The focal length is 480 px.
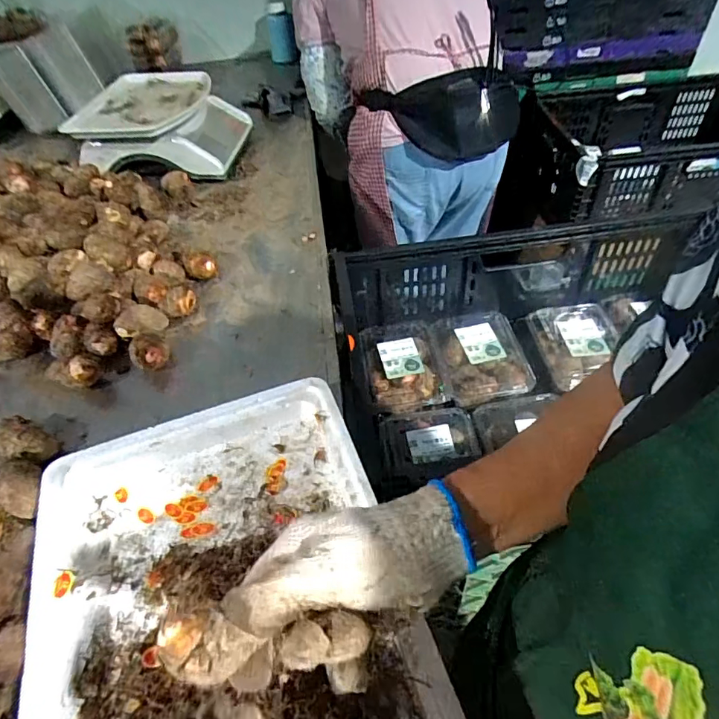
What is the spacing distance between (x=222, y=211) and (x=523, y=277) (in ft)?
1.761

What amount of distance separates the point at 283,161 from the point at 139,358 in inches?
21.49

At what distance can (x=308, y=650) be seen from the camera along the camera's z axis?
0.809ft

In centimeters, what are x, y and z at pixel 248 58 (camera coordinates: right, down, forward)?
(-28.4, -77.4, 124.4)

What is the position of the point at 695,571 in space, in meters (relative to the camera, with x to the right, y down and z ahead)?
(0.132, 0.083, 0.190)

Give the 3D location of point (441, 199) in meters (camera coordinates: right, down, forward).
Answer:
(0.170, -0.332, 1.008)

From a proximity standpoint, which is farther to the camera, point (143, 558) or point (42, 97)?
point (42, 97)

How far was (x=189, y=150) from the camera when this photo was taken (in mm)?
894

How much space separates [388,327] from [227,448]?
395mm

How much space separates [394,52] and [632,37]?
0.666 metres

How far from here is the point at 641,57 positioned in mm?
1160

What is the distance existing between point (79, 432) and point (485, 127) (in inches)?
32.95

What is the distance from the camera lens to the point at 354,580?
252mm

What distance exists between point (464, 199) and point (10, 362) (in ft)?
2.907

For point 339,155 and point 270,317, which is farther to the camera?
point 339,155

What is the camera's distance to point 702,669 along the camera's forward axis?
17.8 cm

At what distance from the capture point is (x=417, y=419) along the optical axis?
2.348ft

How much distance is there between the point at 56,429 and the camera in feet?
1.893

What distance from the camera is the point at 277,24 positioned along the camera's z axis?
1221mm

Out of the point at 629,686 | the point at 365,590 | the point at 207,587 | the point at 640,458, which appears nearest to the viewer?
the point at 629,686

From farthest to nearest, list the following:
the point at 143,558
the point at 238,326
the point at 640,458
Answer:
the point at 238,326, the point at 143,558, the point at 640,458

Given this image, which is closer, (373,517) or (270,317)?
(373,517)

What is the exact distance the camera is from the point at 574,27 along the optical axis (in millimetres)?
1124
